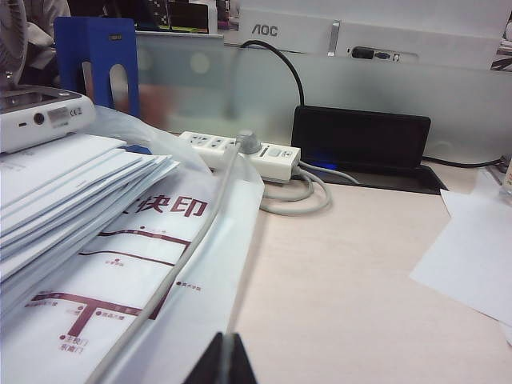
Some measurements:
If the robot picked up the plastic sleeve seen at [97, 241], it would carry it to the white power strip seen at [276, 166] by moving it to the right in the frame.
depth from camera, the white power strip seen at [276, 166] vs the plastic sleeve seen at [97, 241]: farther
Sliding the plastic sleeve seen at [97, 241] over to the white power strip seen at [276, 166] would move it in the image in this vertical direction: up.
